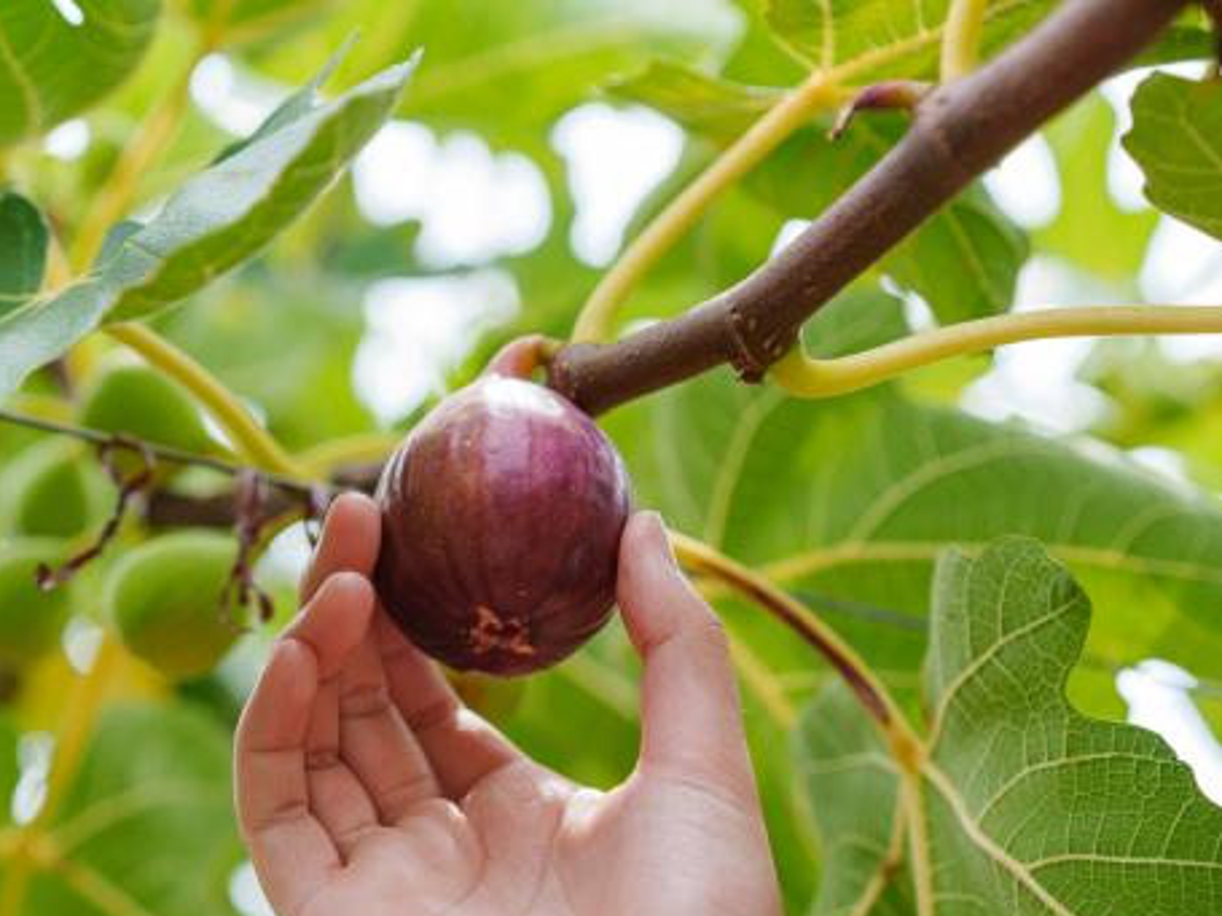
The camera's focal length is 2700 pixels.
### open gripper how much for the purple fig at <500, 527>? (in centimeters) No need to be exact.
about 5 centimeters

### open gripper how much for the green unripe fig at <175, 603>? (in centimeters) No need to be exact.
about 3 centimeters

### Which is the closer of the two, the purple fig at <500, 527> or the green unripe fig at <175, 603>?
the purple fig

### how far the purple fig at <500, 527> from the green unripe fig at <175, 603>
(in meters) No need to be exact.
about 0.16 meters

